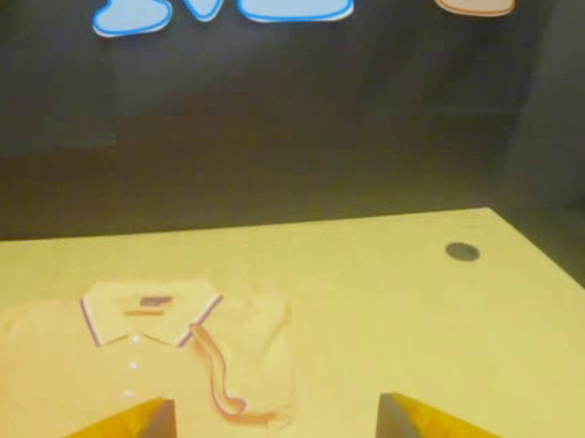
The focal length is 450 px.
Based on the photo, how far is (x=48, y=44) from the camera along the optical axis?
1.613ft

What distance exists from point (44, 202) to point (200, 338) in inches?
15.52

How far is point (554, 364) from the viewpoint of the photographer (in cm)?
37.7

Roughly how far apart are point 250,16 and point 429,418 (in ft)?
1.789

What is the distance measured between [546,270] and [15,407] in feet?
2.220

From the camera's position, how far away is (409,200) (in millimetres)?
705

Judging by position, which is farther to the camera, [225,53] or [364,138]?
[364,138]

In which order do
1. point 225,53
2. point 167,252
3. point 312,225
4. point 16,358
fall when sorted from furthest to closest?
point 312,225, point 167,252, point 225,53, point 16,358

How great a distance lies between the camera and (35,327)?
418 mm

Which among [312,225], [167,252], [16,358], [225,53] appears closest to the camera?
[16,358]

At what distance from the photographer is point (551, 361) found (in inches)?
14.96

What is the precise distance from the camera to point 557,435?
29.1 cm

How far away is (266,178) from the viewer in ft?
2.113

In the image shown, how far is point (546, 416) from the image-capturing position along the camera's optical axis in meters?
0.315

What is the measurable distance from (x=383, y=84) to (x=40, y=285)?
1.895ft

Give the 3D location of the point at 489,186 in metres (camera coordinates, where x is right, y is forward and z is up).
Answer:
(0.352, 0.717, 0.067)

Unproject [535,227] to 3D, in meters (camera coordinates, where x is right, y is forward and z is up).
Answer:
(0.448, 0.711, -0.015)

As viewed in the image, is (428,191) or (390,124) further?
(428,191)

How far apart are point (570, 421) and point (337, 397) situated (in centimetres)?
23.2

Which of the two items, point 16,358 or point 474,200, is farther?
point 474,200

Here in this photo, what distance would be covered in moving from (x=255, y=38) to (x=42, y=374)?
52.3 centimetres

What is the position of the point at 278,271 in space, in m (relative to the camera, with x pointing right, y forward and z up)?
(-0.017, 0.559, -0.078)

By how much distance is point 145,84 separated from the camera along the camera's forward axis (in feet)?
1.779
